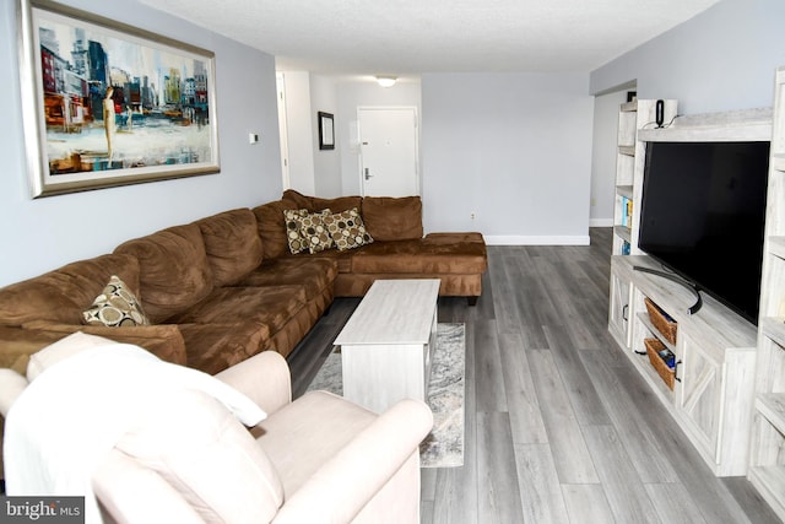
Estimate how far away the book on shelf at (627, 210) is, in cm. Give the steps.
Opposite edges: (627, 198), (626, 226)
Actual size ≈ 21.0 cm
Size in pixels = sqrt((627 - 626)^2 + (226 - 198)^2) = 28 px
Focal length ≈ 600 px
Distance from the camera = focal length * actual size / size in pixels = 600 * 21.0 / 28 = 450.0 cm
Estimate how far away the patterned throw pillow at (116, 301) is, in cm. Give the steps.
Opposite edges: (83, 320), (148, 320)
Actual size ≈ 28.6 cm
Size in pixels = 148 - 83 = 65 px
Distance from the camera = focal length * actual size / size in pixels = 600 * 28.6 / 65 = 264.0 cm
